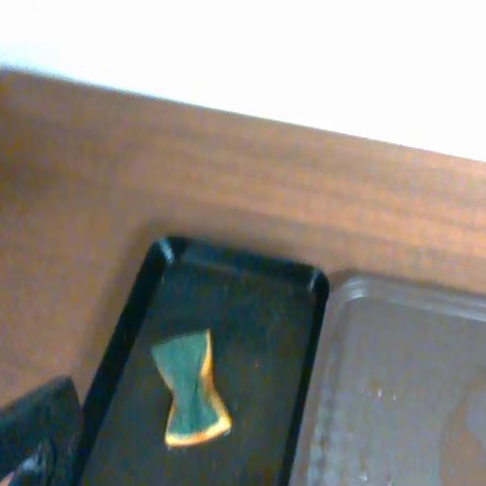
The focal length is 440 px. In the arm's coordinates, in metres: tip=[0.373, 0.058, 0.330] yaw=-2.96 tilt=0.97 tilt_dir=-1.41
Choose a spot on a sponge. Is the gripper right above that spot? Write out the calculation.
Sponge: at (199, 419)
Going straight down, the gripper lands at: (281, 468)
Offset right in the picture ≈ -0.073 m
Offset up in the picture ≈ 0.036 m
Picture right, in the arm's axes = (cos(yaw), sin(yaw)) = (cos(-2.96), sin(-2.96)) = (-0.984, -0.181)
Picture up, in the arm's axes = (-sin(yaw), cos(yaw)) = (0.181, -0.984)
Move = offset right × picture right + offset up × picture up = -0.073 × (-0.984, -0.181) + 0.036 × (0.181, -0.984) = (0.078, -0.022) m
New position = tip + move = (0.373, 0.058) + (0.078, -0.022) = (0.451, 0.036) m
Length of the move = √(0.078² + (-0.022)²) = 0.081 m
Lined up (within 0.02 m)? 0.081 ≥ 0.02, so no
